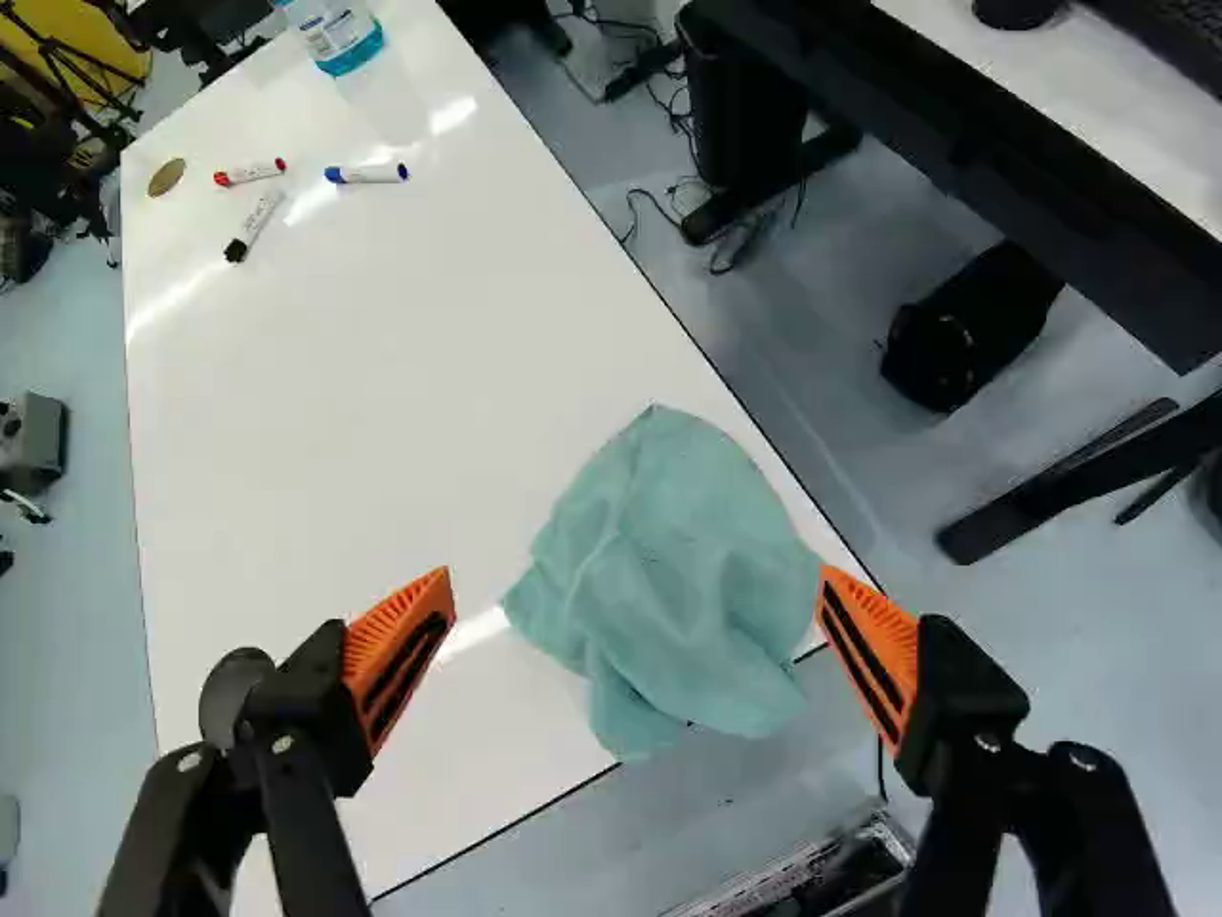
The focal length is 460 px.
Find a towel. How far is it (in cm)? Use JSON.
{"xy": [669, 570], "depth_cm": 27.5}
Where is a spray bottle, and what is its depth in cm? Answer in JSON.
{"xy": [333, 27], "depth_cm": 60.5}
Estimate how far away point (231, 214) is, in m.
0.608
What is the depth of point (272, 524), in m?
0.421
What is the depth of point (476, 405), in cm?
41.7
